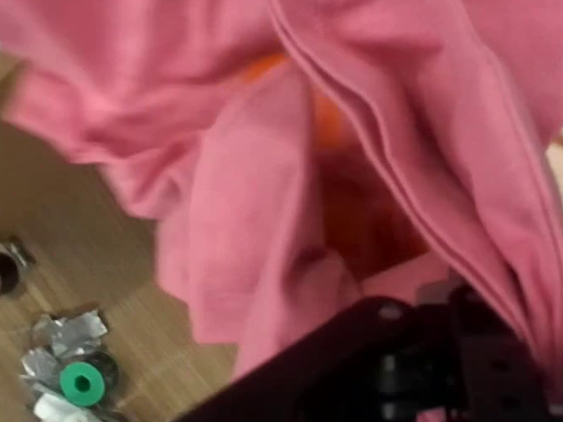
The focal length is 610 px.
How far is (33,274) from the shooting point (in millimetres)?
717

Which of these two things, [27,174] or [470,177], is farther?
[27,174]

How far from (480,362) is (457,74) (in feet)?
0.205

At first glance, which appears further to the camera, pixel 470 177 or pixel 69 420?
pixel 69 420

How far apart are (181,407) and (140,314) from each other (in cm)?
11.1

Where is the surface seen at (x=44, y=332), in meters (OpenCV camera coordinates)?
(-0.252, 0.132, 0.724)

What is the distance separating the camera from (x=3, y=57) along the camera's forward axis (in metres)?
0.346

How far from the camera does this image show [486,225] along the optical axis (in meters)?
0.125

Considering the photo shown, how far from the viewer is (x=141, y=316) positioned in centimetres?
69.1

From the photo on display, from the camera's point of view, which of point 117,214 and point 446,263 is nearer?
point 446,263

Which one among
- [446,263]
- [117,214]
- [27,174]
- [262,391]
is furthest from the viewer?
[117,214]

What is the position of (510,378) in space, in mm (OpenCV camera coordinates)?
(35, 26, 91)

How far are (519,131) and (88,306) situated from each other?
649 mm

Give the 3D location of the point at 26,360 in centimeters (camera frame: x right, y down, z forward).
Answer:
(-27.2, 16.2, 72.9)

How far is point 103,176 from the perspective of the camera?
66.5cm

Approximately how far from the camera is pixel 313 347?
0.111m

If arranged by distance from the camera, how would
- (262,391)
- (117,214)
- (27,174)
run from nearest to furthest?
(262,391) → (27,174) → (117,214)

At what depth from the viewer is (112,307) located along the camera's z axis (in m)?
0.698

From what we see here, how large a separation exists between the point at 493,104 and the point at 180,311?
58.7 centimetres

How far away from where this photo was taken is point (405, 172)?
0.130 metres

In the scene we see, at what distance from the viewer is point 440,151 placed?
0.135 metres

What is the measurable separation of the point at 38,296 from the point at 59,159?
21.3 centimetres

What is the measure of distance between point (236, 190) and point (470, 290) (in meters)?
0.071
